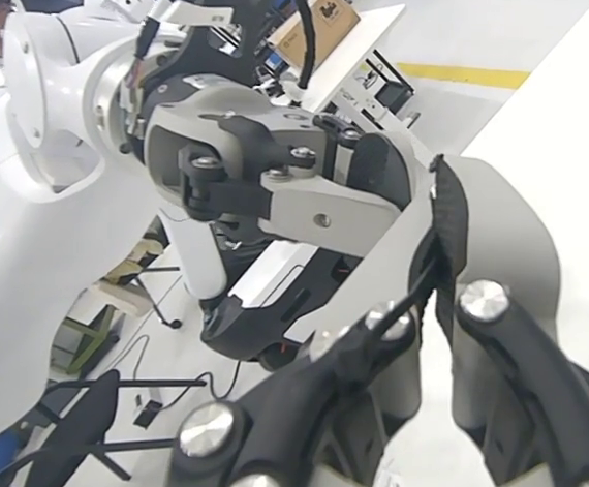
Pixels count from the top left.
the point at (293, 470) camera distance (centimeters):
7.2
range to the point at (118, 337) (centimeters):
472.5
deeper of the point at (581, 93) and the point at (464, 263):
point at (581, 93)
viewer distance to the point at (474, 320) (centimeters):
7.7
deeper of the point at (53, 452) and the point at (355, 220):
point at (53, 452)
